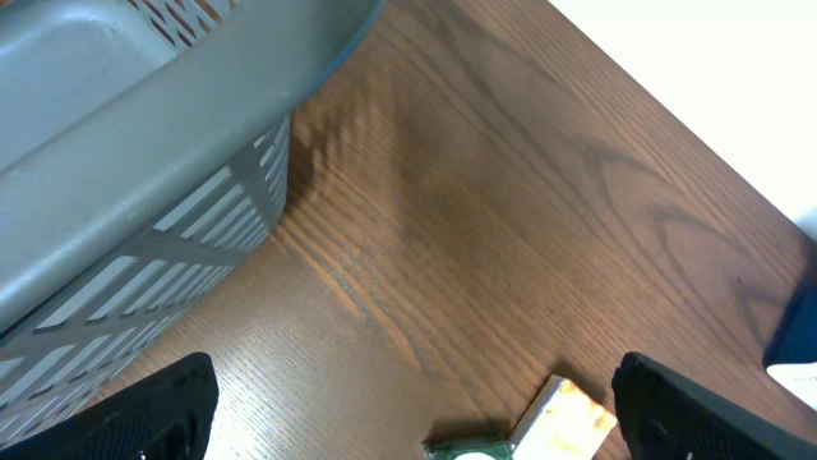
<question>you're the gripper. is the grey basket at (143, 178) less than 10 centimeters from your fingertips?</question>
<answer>yes</answer>
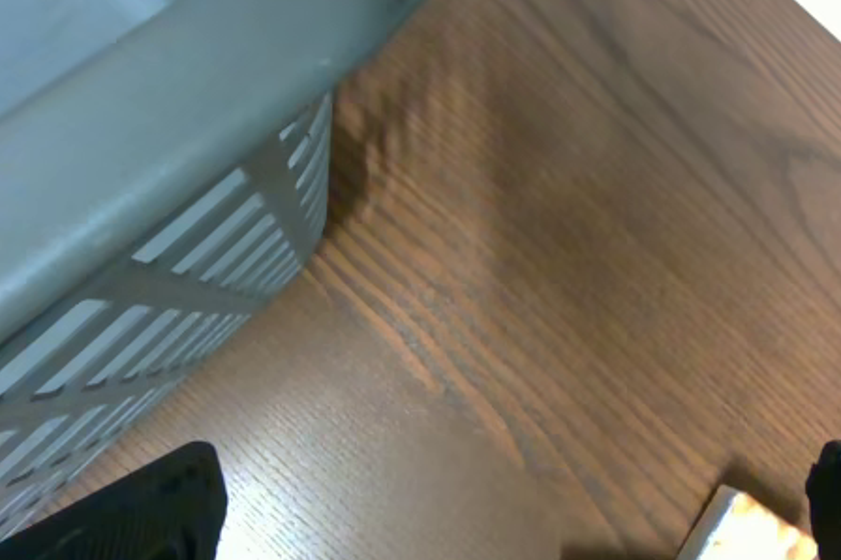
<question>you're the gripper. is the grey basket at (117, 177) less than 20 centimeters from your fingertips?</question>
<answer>yes</answer>
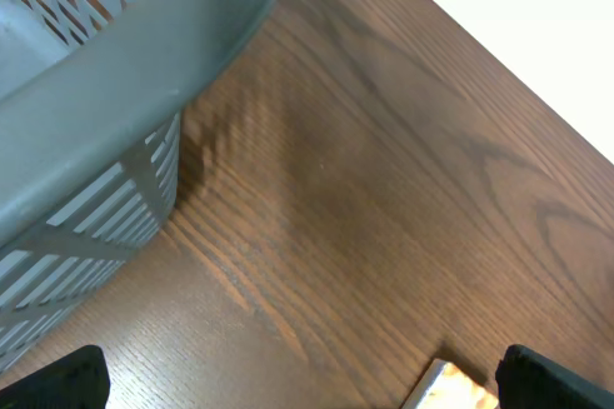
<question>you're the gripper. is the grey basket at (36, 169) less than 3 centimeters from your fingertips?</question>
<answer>no</answer>
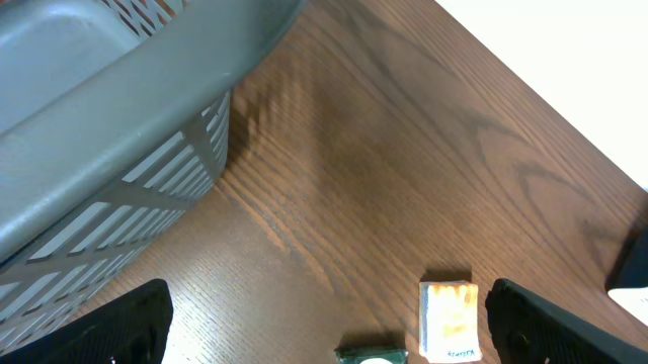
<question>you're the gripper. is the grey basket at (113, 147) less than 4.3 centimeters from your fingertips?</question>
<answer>no</answer>
